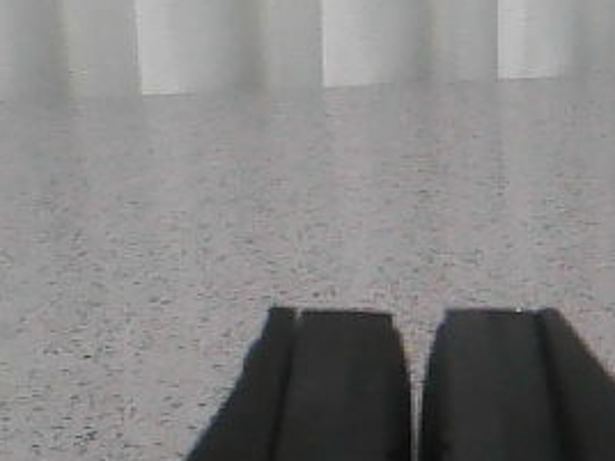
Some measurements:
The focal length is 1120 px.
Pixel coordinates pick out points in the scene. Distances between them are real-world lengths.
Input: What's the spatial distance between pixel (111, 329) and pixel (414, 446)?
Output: 0.35 m
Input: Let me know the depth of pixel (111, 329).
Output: 0.44 m
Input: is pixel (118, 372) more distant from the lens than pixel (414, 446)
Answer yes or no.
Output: yes
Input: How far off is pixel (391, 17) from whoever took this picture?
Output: 0.79 m
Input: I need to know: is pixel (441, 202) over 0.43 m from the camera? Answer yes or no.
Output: yes
